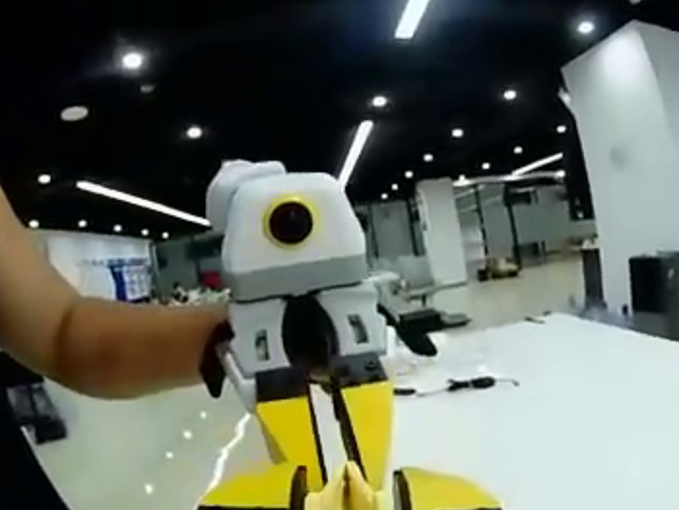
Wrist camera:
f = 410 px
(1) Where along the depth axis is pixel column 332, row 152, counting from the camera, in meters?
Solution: 5.247 meters.
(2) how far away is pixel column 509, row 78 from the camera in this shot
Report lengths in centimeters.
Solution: 351.9 centimeters.
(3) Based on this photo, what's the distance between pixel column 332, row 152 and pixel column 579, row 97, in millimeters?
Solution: 3169 millimeters.
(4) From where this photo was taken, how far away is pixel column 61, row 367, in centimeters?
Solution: 31.4 centimeters.
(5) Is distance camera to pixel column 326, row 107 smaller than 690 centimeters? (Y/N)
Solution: Y.
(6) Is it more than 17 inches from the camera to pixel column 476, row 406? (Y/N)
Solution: Y.
